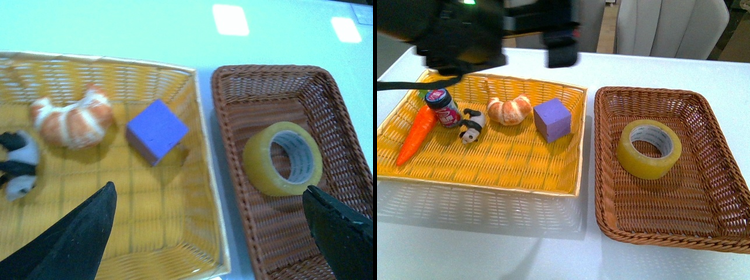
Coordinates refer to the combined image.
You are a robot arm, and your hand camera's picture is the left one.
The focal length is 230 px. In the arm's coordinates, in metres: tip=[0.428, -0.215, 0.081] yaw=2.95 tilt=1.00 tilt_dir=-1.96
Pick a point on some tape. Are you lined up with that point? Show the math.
Tape: pixel (262, 175)
Where the gripper would land, going straight down: (135, 232)
Offset right in the image ≈ 0.160 m
Offset up in the image ≈ 0.076 m
Image right, in the arm's axes = (cos(yaw), sin(yaw)) = (cos(2.95), sin(2.95)) = (-0.982, 0.190)
Image up, in the arm's axes = (-sin(yaw), cos(yaw)) = (-0.190, -0.982)
Move = offset right × image right + offset up × image up = 0.160 × (-0.982, 0.190) + 0.076 × (-0.190, -0.982) = (-0.172, -0.044) m
New position = tip + move = (0.428, -0.215) + (-0.172, -0.044) = (0.256, -0.259) m
Length of the move = √((-0.172)² + (-0.044)²) = 0.178 m
Lined up (within 0.02 m)? 0.178 ≥ 0.02, so no
